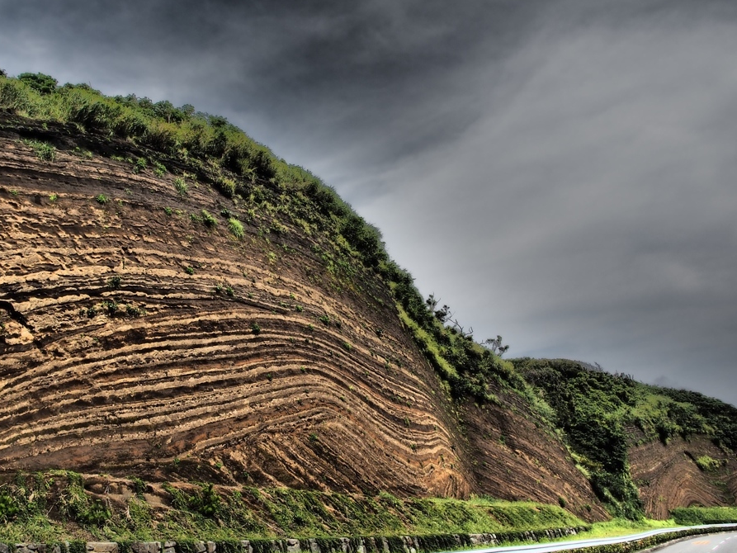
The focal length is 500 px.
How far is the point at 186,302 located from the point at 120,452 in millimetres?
4059

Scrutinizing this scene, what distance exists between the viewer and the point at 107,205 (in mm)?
12579

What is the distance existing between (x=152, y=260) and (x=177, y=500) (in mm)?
5912

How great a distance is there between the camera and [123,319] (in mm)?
11342

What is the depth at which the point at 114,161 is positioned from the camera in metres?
13.5

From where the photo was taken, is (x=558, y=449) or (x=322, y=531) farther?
(x=558, y=449)

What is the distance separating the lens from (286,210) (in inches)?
763

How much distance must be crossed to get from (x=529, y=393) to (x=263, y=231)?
910 inches

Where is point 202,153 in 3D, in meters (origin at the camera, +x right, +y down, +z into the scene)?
(-5.75, -4.24, 17.11)

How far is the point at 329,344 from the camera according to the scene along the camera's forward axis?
55.4ft

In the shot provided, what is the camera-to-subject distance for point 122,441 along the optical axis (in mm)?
10146

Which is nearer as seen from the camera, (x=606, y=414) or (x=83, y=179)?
(x=83, y=179)

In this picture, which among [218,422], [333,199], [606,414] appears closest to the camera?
[218,422]

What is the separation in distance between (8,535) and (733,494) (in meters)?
55.1

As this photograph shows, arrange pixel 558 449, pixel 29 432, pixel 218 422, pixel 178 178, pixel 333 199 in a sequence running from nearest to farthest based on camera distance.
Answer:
pixel 29 432, pixel 218 422, pixel 178 178, pixel 333 199, pixel 558 449

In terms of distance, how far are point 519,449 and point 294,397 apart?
55.7ft

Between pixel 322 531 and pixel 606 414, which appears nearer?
pixel 322 531

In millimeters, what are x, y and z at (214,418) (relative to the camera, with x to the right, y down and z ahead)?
(-3733, 3421, 11879)

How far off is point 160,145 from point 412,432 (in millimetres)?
13450

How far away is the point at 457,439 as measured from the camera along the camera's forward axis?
23.5 metres

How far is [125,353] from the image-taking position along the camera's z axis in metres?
11.0

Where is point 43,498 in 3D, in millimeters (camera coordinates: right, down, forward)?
(-5677, 3869, 8444)

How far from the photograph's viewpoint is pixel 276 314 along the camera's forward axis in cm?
1524
